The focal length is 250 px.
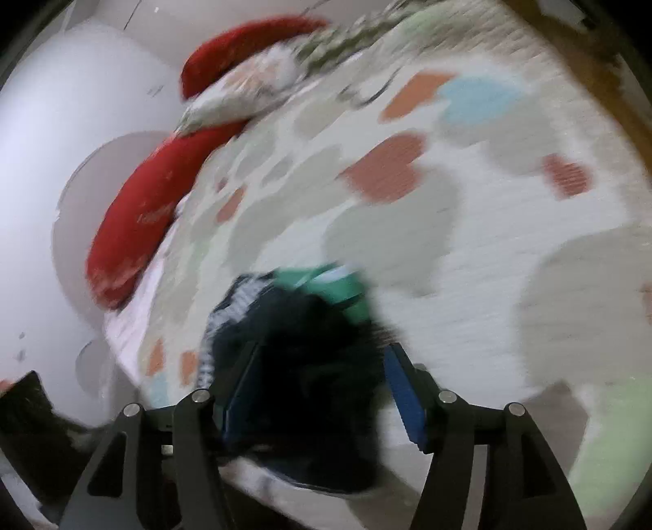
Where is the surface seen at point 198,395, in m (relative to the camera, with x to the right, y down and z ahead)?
(-0.042, 0.040, 0.073)

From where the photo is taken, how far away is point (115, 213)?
642mm

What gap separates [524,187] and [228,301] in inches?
9.36

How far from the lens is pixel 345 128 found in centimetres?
28.3

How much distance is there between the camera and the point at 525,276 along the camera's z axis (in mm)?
111

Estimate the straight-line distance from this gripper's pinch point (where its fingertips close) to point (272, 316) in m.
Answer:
0.039

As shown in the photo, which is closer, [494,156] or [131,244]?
[494,156]

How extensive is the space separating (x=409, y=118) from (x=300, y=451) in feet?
0.988

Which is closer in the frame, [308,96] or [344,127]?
[344,127]

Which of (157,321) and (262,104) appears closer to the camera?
(157,321)

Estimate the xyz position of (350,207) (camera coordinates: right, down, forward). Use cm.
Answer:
(2.7, -6.6, 22.1)

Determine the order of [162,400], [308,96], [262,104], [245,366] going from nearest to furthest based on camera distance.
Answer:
[245,366] < [162,400] < [308,96] < [262,104]

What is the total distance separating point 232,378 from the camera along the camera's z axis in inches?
3.40

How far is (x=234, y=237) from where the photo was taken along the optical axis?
0.343 metres

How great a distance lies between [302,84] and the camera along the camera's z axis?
504mm

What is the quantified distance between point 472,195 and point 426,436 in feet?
0.518

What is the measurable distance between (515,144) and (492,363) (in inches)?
6.46

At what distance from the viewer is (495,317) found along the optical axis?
11.7cm

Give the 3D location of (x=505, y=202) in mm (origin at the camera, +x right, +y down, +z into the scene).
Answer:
(125, -53, 130)

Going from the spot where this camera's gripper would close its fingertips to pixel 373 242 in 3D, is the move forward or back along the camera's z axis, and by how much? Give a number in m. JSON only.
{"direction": "forward", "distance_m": 0.061}

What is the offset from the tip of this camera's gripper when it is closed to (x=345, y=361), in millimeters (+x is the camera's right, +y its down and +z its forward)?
(13, 11, 15)

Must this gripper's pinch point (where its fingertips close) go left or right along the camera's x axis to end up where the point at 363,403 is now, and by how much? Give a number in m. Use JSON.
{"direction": "right", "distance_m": 0.024}

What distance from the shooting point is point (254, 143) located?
47.0 centimetres

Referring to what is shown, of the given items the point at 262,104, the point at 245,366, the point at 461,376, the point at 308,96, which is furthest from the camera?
the point at 262,104

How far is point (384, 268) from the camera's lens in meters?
0.177

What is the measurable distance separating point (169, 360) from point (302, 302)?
33.9 centimetres

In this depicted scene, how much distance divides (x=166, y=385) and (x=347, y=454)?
13.81 inches
